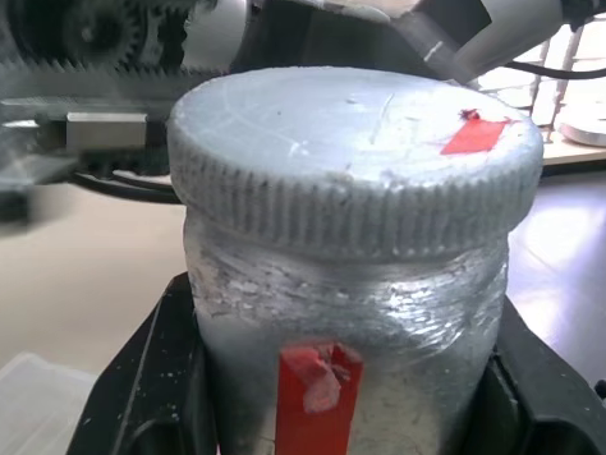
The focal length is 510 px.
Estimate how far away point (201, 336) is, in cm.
7.0
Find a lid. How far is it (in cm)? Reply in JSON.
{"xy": [365, 177], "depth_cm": 5.1}
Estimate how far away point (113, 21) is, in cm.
9.5
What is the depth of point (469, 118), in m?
0.065
